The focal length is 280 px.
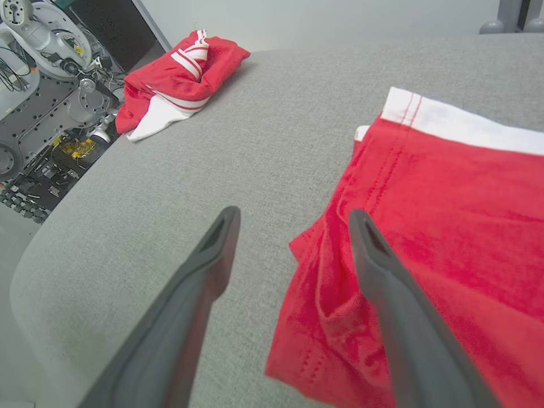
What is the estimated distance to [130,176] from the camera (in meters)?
0.353

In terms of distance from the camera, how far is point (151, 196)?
1.001 feet

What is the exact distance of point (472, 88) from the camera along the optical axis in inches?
8.21

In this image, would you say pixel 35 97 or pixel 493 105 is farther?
pixel 35 97

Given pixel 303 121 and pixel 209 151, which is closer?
pixel 303 121

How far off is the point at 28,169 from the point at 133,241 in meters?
0.979

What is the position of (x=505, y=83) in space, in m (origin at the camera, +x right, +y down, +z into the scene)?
(0.187, -0.097, 0.199)

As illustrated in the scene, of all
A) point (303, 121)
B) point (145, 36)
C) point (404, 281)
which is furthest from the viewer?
point (145, 36)

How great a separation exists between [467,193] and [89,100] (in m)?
1.308

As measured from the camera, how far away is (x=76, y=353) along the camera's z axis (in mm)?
247

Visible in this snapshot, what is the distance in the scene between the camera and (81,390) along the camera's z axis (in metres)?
0.229

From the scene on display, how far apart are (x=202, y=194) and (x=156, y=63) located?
0.784ft

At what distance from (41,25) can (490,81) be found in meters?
1.136

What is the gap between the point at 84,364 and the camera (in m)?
0.237

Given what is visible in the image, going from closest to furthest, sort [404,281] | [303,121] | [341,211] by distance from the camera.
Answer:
[404,281] < [341,211] < [303,121]

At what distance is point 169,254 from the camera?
244 millimetres

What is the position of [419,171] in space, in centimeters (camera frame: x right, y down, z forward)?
(7.4, -1.6, 13.2)

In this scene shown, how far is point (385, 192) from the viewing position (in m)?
0.133

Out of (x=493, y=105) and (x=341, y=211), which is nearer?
(x=341, y=211)

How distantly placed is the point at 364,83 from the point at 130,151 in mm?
322

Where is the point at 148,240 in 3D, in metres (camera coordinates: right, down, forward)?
(-0.114, 0.034, 0.267)

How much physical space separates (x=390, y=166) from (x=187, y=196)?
20.0 cm

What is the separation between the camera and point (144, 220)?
0.287 meters
